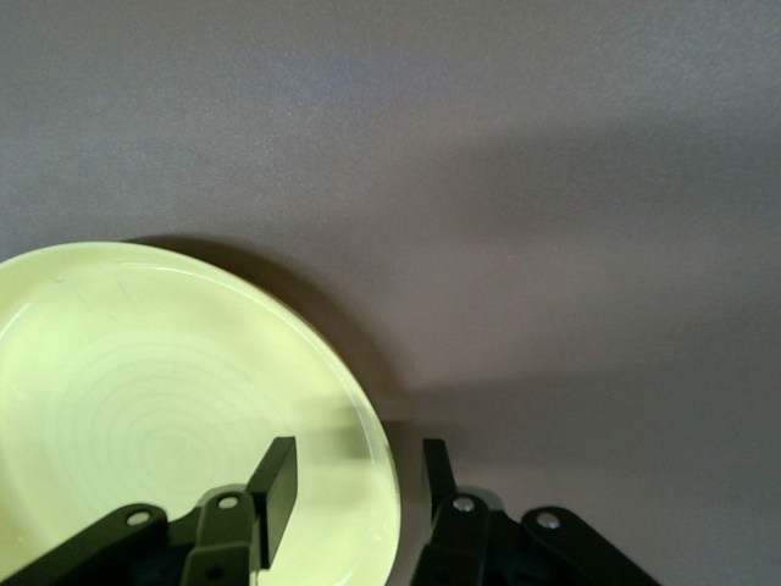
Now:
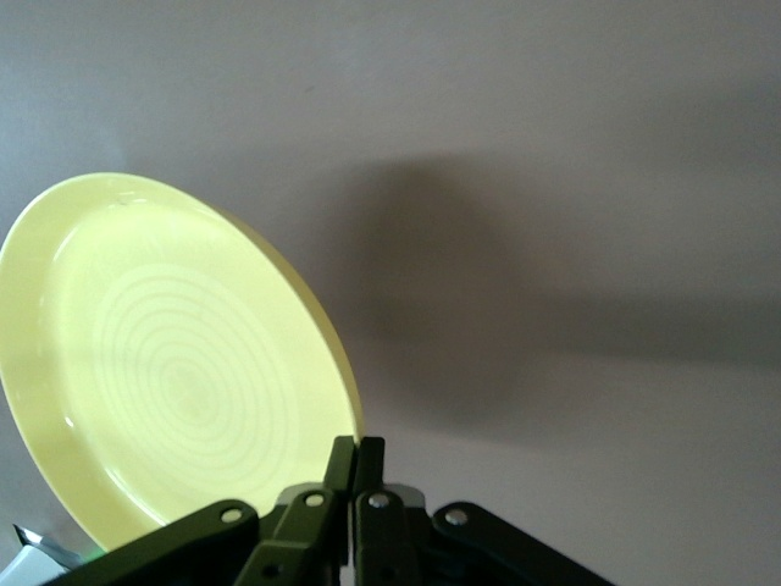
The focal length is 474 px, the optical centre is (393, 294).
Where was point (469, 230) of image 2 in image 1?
out of view
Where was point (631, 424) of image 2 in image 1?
out of view
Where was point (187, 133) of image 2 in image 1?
out of view
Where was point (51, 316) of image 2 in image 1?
out of view
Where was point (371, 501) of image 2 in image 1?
on the gripper
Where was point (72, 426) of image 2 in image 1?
out of view
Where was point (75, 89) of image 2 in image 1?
out of view
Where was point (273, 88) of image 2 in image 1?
out of view
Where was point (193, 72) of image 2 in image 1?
out of view
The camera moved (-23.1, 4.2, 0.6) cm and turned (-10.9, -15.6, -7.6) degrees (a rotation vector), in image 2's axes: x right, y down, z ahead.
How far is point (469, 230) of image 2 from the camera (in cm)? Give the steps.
Same point in image 1: out of view, so can't triangulate
Depth by eye ~ 27.0 cm
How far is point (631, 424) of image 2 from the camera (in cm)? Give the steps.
Same point in image 1: out of view, so can't triangulate
Depth by eye ~ 27.7 cm
